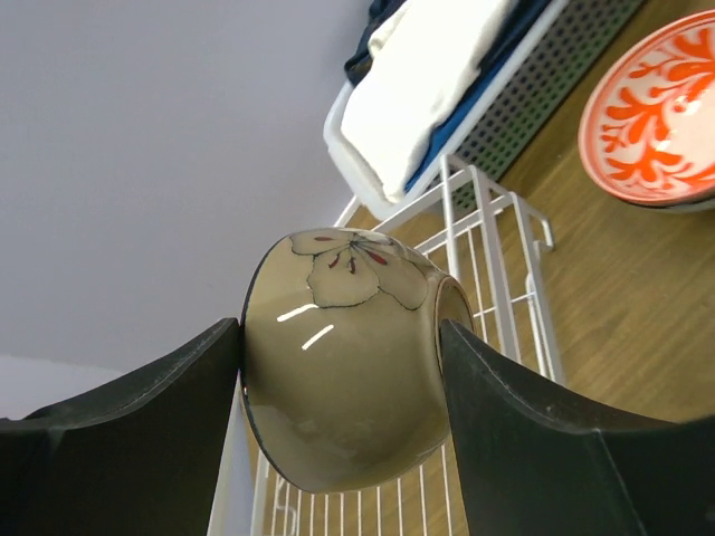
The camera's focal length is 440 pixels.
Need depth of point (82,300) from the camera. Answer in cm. about 62.8 cm
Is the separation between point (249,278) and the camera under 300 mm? nope
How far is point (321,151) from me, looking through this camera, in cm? about 61.9 cm
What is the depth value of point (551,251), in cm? about 37.7 cm
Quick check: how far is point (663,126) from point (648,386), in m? about 0.178 m
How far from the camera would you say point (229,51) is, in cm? about 50.5 cm
